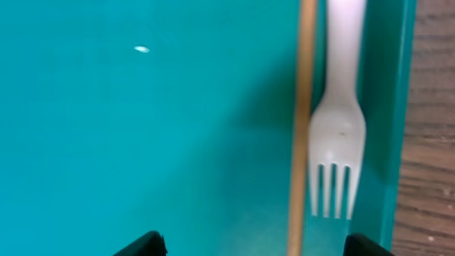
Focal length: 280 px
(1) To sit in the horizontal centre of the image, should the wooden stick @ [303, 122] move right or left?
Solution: Left
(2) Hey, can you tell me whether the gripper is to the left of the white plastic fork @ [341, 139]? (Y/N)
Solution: Y
